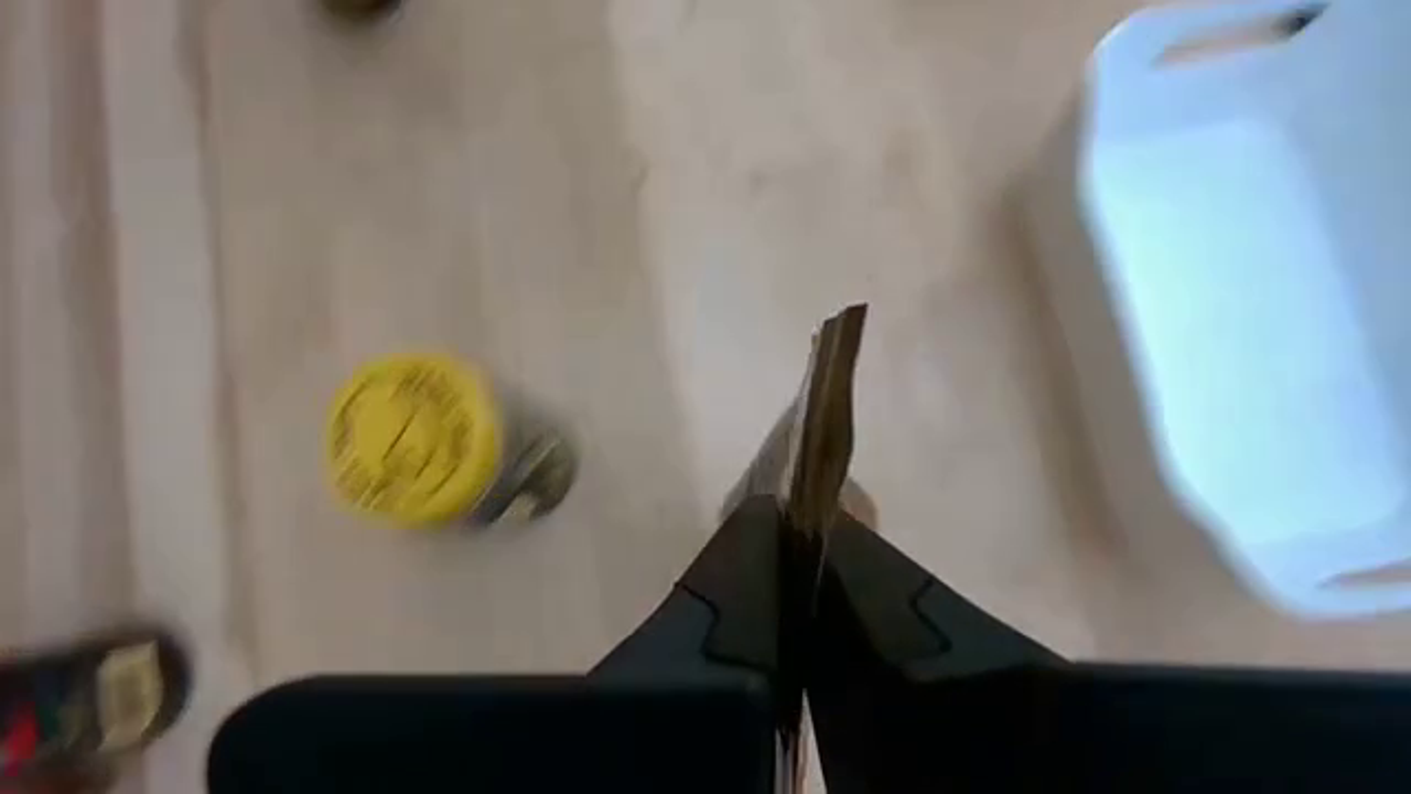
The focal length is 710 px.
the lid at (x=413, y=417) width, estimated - 5 centimeters
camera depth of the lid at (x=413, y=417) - 19 centimeters
